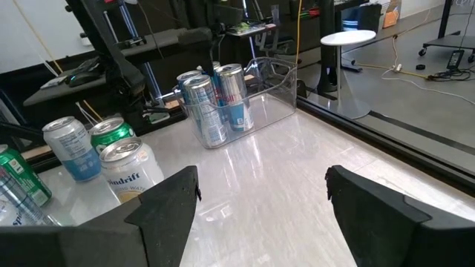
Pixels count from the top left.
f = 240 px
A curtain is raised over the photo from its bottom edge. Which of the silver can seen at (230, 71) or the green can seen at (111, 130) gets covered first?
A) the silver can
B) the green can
B) the green can
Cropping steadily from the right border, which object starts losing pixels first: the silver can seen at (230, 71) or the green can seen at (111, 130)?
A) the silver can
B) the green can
A) the silver can
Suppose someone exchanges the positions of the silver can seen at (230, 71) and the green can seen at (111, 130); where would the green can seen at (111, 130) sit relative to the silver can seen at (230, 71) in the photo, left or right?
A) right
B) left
A) right
